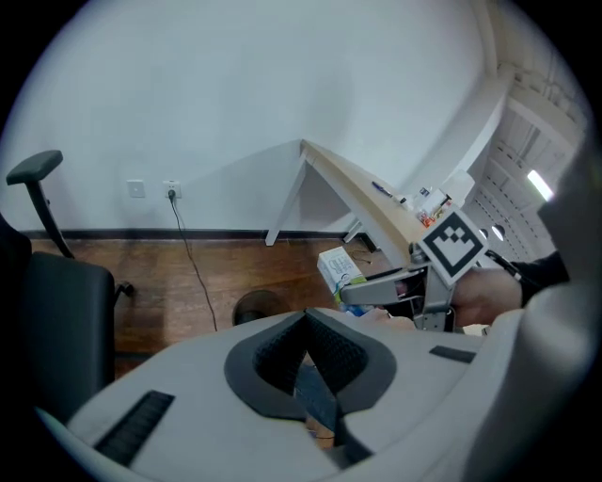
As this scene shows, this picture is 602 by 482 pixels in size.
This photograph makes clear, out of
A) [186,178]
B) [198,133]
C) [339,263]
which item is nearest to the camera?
[339,263]

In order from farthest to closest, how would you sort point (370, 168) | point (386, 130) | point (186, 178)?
point (370, 168)
point (386, 130)
point (186, 178)

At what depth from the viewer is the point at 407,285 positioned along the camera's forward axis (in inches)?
5.40

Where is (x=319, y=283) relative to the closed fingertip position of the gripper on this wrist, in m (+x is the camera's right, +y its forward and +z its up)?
(0.124, 0.916, -0.279)

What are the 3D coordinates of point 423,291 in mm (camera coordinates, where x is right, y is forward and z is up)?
(139, 127, -60)

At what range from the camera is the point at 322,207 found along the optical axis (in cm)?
103.5

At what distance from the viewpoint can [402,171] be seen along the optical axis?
1.026 meters

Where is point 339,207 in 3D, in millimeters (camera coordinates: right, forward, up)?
(302, 1105, 256)

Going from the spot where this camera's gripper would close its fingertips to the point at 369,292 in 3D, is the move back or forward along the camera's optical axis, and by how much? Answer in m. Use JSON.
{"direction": "forward", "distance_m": 0.049}

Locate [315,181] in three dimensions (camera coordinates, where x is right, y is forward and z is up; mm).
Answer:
(84, 814, 350)

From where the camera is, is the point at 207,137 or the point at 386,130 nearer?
the point at 207,137

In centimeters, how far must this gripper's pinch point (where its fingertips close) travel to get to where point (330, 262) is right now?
12.0

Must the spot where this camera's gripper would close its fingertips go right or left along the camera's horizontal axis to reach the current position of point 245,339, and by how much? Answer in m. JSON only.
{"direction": "left", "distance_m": 0.038}

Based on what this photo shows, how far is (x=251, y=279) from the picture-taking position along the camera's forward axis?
2.688 ft

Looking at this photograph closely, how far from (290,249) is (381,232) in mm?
852

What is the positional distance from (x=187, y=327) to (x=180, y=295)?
0.168 metres

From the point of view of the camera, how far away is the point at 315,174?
77.5cm

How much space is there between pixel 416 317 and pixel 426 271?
0.214 ft

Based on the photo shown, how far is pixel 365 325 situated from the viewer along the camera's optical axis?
76 mm

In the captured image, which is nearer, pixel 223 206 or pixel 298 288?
pixel 223 206

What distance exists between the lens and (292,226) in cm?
108.3

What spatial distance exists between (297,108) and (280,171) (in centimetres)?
31.1

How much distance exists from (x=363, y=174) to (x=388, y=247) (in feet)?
1.588

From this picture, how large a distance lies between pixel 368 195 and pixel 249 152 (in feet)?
1.749

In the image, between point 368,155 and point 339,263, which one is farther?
point 368,155

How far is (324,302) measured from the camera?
93.7 centimetres

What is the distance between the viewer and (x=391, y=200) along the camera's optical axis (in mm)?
520
